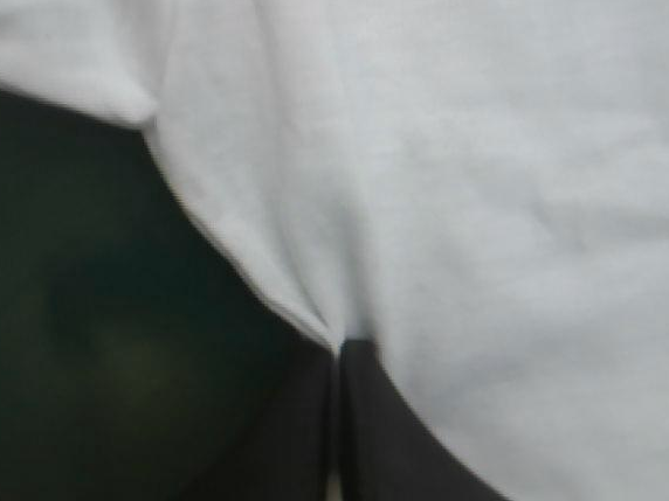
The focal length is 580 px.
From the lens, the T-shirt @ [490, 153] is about 4.5 in away.
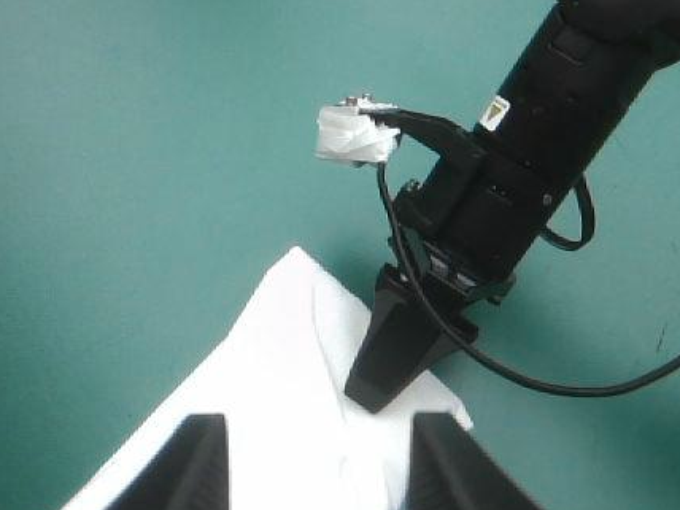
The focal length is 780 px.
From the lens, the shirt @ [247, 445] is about 17.0 in away.
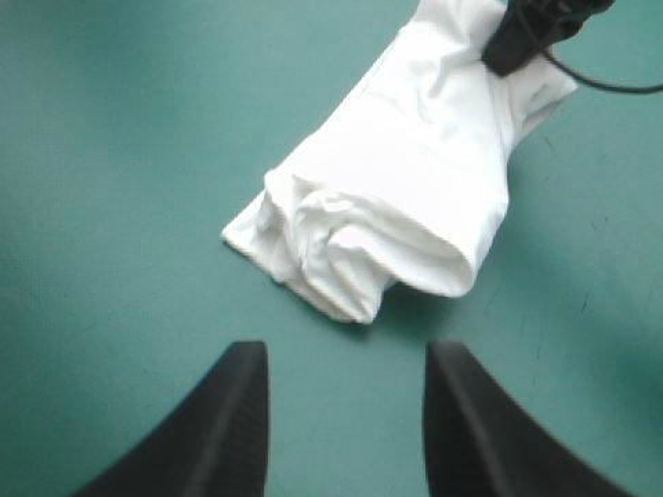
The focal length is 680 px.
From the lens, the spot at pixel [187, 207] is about 20.7 in away.
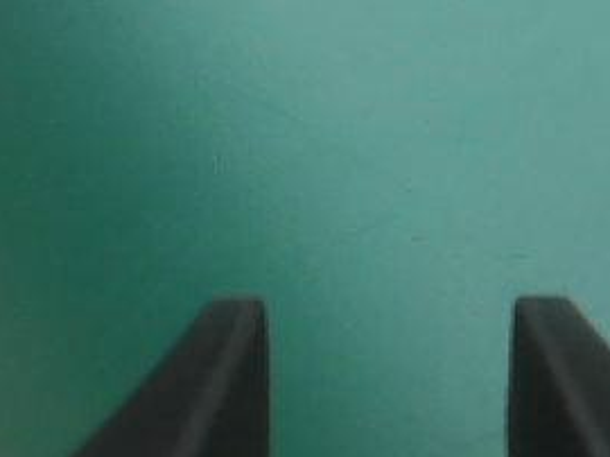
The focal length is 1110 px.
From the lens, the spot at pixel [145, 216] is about 21.5 in away.
